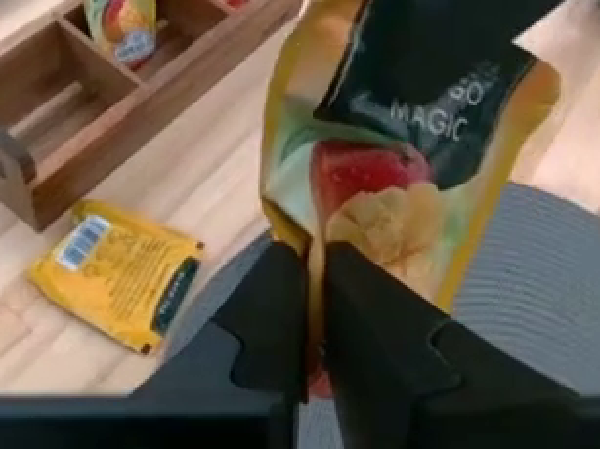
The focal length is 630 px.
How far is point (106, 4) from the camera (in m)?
0.361
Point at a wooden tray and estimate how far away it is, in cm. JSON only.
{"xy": [43, 112], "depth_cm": 35.9}
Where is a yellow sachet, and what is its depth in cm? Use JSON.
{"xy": [118, 274], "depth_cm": 31.9}
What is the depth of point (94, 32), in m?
0.360
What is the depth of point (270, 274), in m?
0.091
